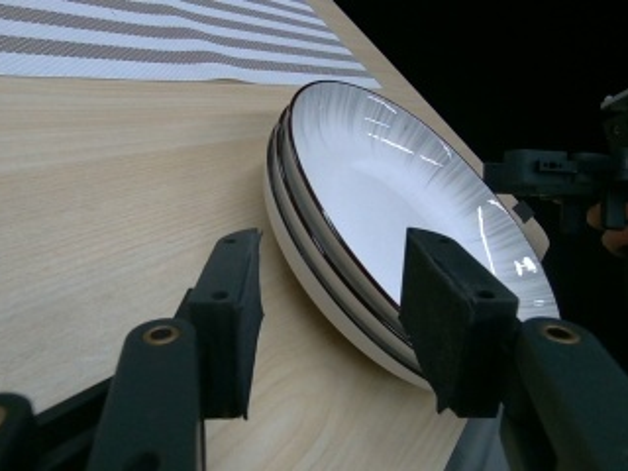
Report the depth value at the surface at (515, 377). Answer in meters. It's roughly 0.070 m from the lens.
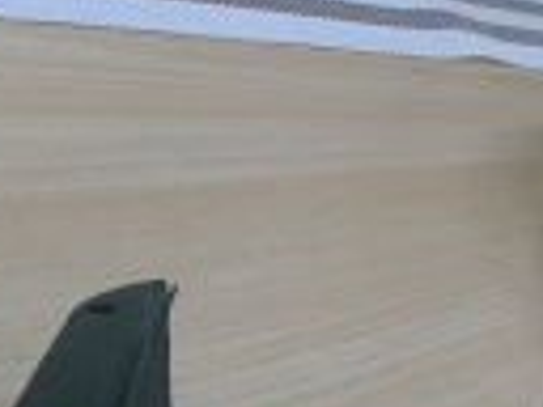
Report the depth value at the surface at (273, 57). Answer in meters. It's roughly 0.256 m from the lens.
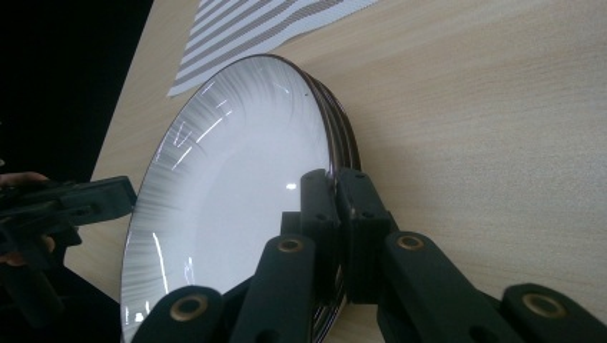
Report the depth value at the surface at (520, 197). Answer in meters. It's roughly 0.114 m from the lens.
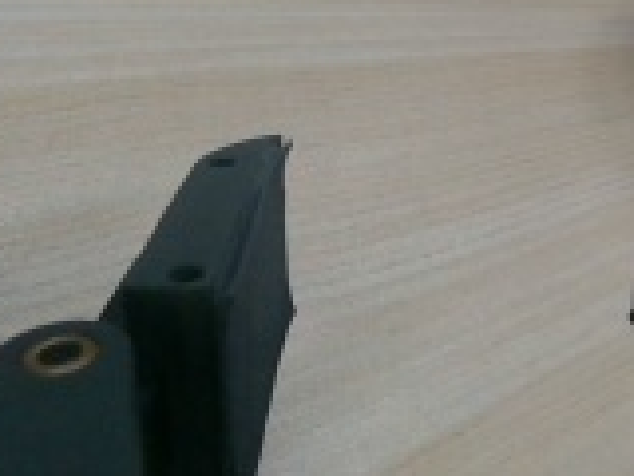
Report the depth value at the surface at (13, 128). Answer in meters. It's roughly 0.143 m from the lens.
